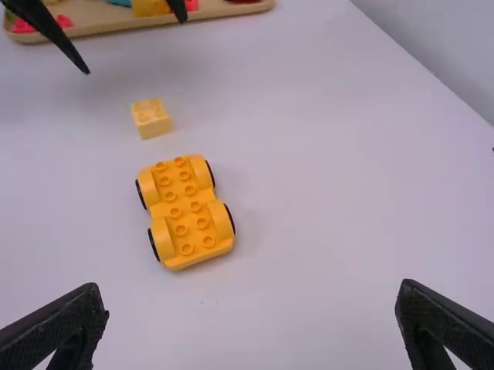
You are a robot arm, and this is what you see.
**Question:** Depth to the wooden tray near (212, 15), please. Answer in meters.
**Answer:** The depth is 0.434 m.

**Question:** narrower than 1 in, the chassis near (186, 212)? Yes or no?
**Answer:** no

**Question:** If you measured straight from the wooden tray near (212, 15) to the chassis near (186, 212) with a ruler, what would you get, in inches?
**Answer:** Just about 13.2 in.

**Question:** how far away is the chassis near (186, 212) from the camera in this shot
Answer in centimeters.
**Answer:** It's about 23.3 cm away.

